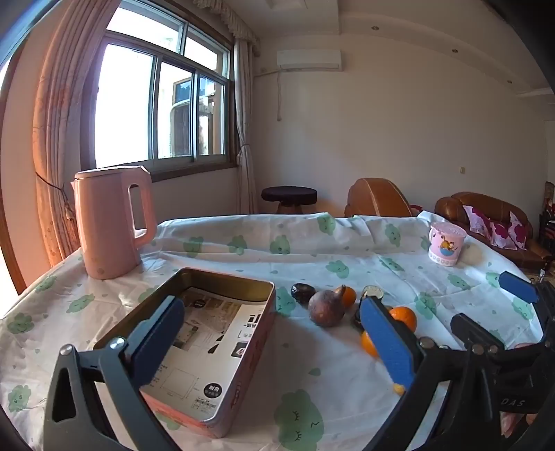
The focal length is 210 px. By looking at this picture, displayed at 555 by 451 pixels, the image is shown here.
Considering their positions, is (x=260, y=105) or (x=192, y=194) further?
(x=260, y=105)

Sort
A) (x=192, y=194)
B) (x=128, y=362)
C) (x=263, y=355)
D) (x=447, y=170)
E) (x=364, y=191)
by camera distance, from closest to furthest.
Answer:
1. (x=128, y=362)
2. (x=263, y=355)
3. (x=364, y=191)
4. (x=192, y=194)
5. (x=447, y=170)

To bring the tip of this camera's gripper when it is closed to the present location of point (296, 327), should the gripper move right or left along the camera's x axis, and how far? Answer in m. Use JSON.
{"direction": "right", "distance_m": 0.033}

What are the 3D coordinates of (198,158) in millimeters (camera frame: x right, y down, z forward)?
(-670, -732, 1783)

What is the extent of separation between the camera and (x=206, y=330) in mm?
243

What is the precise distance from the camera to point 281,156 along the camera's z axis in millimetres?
2469

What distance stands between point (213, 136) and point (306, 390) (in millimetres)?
2219

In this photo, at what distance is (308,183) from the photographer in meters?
2.492

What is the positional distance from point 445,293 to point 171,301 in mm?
426

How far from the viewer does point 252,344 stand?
0.183m

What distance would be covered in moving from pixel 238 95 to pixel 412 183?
2.271 meters

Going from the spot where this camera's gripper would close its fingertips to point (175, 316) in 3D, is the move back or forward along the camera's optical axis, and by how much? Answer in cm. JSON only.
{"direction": "back", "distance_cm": 3.9}

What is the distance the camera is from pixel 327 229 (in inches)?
18.80

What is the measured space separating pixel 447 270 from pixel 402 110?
8.059 ft

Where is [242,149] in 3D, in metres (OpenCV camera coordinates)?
(-0.332, -0.999, 2.252)

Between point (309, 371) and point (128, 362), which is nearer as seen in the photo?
point (128, 362)

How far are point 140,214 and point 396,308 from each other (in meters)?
1.391

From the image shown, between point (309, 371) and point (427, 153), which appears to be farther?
point (427, 153)

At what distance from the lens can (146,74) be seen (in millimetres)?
983

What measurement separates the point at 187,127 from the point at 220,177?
2.041 ft

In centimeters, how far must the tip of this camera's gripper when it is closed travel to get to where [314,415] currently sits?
13.2

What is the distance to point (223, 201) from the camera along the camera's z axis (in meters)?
2.153

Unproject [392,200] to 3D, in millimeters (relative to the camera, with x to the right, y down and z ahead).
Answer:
(818, -252, 1254)

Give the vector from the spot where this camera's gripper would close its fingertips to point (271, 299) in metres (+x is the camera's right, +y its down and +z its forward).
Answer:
(0.000, 0.039, 0.115)

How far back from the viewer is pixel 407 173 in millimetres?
2079

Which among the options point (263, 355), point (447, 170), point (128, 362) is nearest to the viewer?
point (128, 362)

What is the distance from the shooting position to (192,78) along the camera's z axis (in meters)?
1.451
